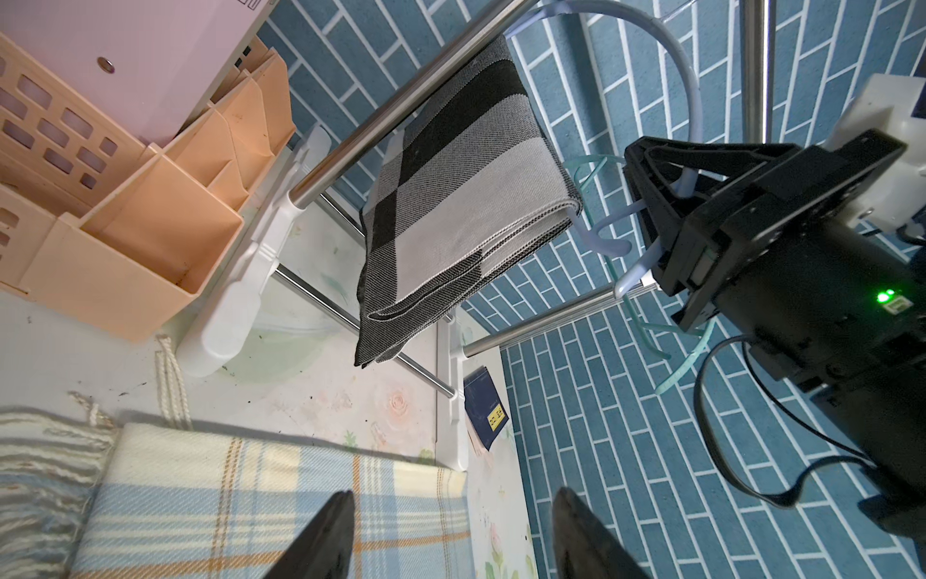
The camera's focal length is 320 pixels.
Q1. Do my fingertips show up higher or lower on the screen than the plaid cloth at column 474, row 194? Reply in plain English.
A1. In the picture, the fingertips appear lower than the plaid cloth at column 474, row 194.

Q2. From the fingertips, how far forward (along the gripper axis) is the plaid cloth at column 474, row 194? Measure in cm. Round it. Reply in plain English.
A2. The gripper's remaining advance to be level with the plaid cloth at column 474, row 194 is 22 cm.

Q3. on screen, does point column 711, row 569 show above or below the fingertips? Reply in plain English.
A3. Point column 711, row 569 appears below the fingertips in the photo.

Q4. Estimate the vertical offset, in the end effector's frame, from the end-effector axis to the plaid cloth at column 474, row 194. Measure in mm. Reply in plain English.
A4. The up/down offset of the plaid cloth at column 474, row 194 from the tool axis, in gripper coordinates, is 47 mm up.

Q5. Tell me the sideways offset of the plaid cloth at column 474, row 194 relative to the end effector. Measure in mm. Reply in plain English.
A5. Seen from the wrist camera, the plaid cloth at column 474, row 194 is offset from the fingertips by 18 mm right.

